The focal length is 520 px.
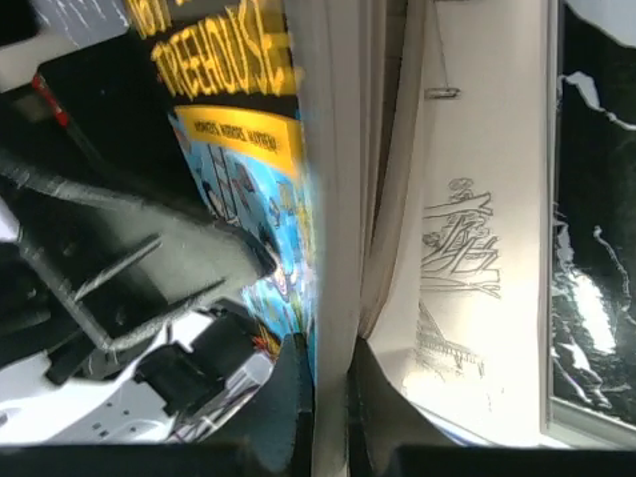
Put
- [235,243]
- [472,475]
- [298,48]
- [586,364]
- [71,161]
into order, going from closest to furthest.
[472,475], [298,48], [235,243], [71,161], [586,364]

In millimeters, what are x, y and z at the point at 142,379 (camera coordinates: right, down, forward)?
(-182, 145, 536)

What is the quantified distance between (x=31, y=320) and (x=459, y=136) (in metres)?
0.21

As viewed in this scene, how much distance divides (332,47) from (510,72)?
0.06 metres

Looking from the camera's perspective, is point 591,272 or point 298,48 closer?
point 298,48

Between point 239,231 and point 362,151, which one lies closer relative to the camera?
point 362,151

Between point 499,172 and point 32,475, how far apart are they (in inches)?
6.19

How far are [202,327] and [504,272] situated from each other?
0.49m

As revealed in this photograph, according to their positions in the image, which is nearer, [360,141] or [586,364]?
[360,141]

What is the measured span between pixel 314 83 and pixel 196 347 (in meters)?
0.52

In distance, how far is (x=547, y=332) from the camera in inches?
8.14

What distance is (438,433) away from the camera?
7.8cm

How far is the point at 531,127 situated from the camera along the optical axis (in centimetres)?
14.8

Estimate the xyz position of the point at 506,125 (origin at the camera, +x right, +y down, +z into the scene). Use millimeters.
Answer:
(55, -33, 153)

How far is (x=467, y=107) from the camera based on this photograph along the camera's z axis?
156 millimetres

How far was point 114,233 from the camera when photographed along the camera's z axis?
0.534ft

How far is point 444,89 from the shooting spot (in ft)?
0.51

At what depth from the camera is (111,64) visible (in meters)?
0.21

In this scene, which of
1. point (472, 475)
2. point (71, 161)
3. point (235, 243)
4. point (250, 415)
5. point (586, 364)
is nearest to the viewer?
point (472, 475)

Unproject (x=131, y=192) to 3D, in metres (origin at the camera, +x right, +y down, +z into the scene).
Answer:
(-0.055, -0.013, 0.157)

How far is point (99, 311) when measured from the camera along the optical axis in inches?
7.05

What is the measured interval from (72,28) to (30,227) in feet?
0.83

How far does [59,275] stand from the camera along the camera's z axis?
0.18 metres
